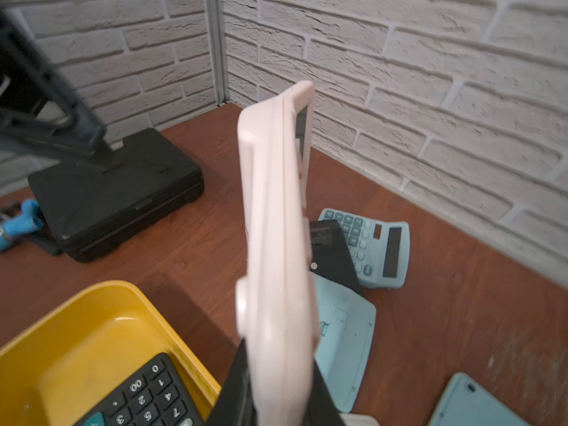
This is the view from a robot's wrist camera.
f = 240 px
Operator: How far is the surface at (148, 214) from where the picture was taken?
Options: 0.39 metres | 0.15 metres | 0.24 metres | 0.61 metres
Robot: 0.39 metres
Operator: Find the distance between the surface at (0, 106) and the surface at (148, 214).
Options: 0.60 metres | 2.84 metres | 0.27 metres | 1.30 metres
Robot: 0.27 metres
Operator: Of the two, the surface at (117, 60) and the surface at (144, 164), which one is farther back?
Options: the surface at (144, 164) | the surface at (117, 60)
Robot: the surface at (117, 60)
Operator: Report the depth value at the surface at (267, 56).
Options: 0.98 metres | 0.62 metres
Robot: 0.62 metres
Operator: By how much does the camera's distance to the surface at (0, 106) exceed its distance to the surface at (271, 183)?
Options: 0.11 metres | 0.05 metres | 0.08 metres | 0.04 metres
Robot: 0.05 metres
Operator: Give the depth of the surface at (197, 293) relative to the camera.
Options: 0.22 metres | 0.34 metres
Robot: 0.34 metres
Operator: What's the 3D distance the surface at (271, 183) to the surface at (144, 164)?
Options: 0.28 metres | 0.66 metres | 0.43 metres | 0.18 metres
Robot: 0.43 metres
